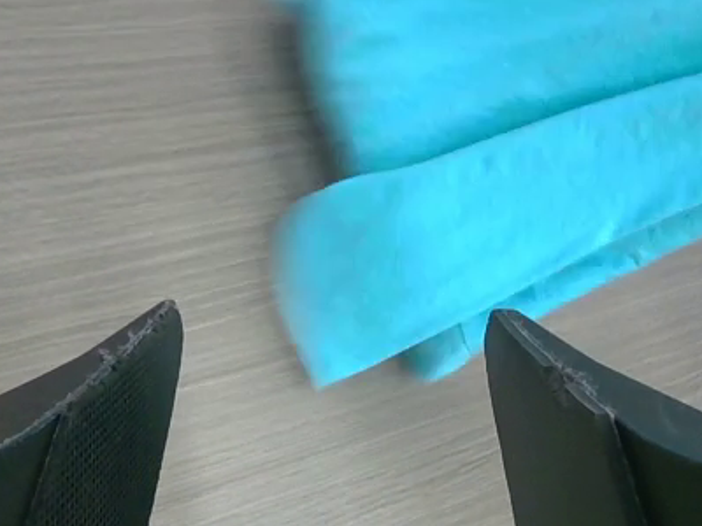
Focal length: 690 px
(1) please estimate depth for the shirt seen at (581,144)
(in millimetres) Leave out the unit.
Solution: 413
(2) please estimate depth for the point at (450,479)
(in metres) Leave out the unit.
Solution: 0.461
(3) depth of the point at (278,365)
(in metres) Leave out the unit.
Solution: 0.449
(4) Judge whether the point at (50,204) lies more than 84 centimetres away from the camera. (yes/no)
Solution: no
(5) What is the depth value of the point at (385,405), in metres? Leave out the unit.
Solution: 0.463
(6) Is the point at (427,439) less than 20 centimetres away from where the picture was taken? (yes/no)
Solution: no
